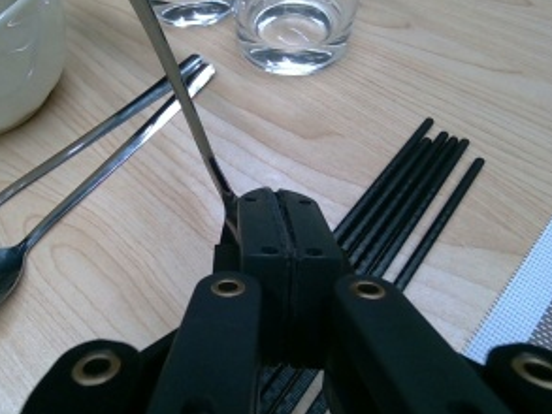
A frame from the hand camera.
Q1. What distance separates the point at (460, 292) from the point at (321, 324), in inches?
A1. 4.0

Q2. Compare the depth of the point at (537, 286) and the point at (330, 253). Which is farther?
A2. point at (537, 286)

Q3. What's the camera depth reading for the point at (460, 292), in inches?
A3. 6.4

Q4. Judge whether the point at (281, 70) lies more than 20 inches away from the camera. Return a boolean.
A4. False

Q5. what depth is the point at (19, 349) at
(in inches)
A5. 5.7

